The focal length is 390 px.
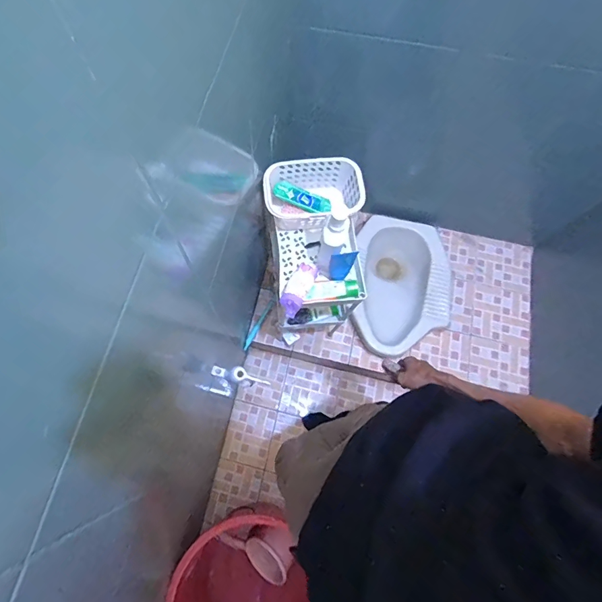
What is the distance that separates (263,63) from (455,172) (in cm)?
80.2

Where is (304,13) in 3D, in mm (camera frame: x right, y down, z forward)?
(7, -699, 896)

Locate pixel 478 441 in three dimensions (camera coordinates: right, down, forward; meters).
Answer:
(0.208, 0.163, 0.504)

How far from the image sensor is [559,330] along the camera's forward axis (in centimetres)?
154.2

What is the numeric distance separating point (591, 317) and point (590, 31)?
40.02 inches

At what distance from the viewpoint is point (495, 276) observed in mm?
1567

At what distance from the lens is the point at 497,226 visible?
1.612 metres

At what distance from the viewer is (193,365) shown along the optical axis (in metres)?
1.469

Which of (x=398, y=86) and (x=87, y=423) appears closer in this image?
(x=398, y=86)

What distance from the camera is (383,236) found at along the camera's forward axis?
1581 millimetres

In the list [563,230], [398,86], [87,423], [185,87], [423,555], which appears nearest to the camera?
[423,555]

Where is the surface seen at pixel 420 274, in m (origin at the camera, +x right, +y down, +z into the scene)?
(0.473, -0.116, 1.617)

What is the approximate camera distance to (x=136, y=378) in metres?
1.354

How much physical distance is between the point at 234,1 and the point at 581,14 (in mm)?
762

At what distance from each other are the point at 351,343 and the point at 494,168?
77.9 centimetres

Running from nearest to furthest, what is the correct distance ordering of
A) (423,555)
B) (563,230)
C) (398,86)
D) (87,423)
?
1. (423,555)
2. (398,86)
3. (87,423)
4. (563,230)

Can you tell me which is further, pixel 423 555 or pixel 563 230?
pixel 563 230

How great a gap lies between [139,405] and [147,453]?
0.517 ft

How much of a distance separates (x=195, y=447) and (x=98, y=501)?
0.365 metres

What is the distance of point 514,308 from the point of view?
153.1 centimetres

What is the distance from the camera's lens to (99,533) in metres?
1.069

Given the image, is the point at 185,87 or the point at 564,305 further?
the point at 564,305

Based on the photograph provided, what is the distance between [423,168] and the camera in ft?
4.825
